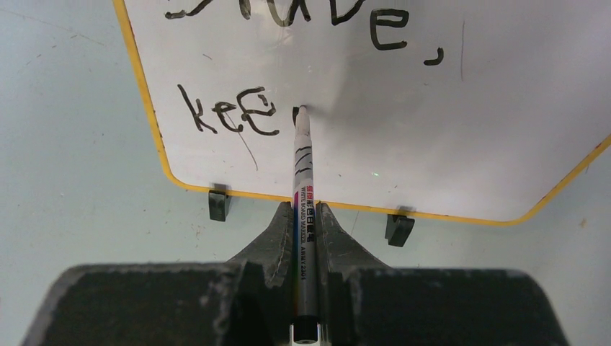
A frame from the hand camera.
0.4 m: is pixel (315, 93) farther than that from the camera?
[a] Yes
[b] No
Answer:
b
What is the true 3D distance from pixel (130, 27) to pixel (482, 104)?
[a] 0.38 m
[b] 0.76 m
[c] 0.10 m
[d] 0.19 m
Answer:
d
Depth estimate for pixel (515, 113), please.
[a] 0.18 m
[b] 0.37 m
Answer:
a
